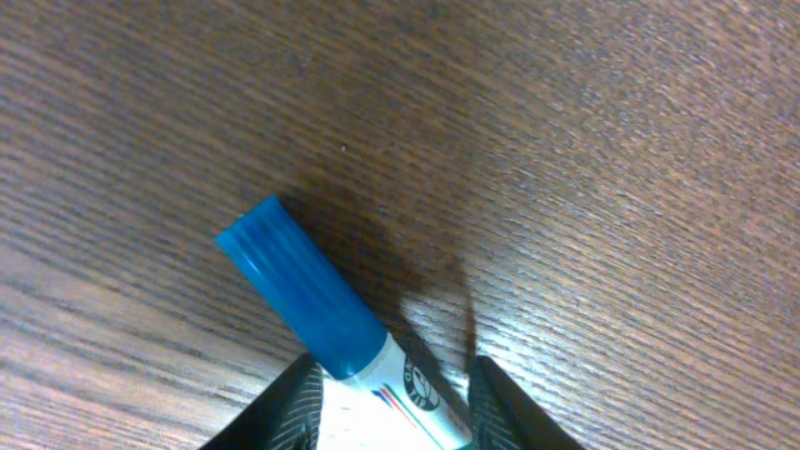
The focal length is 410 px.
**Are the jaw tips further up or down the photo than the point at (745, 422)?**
up

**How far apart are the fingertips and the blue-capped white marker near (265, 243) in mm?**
44 millimetres

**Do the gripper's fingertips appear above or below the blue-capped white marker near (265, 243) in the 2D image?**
below

